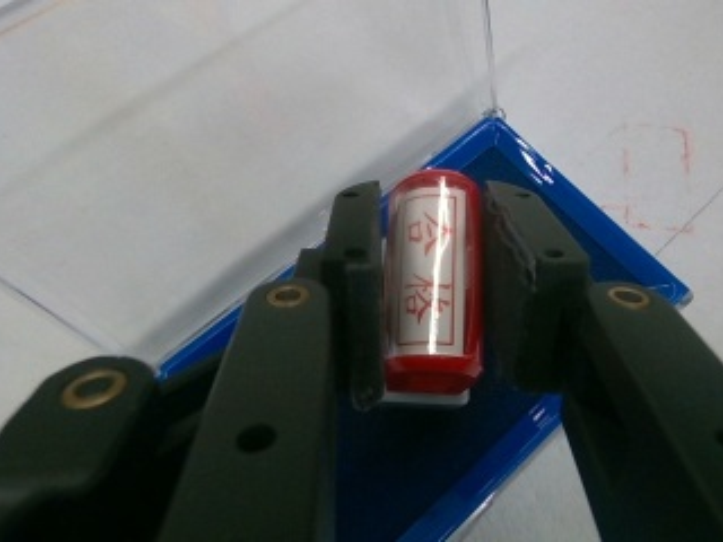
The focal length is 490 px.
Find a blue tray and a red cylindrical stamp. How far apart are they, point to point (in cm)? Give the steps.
Blue tray: at (597, 242), depth ≈ 14.9 cm
Red cylindrical stamp: at (434, 281), depth ≈ 10.2 cm
Offset across the image ≈ 5.4 cm
Depth offset = 14.9 - 10.2 = 4.7 cm
Total distance = √(offset across the image² + depth offset²) = √(5.4² + 4.7²) = 7.2 cm
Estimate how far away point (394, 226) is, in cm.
11.1
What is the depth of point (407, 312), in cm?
10.1
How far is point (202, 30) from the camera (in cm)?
19.3
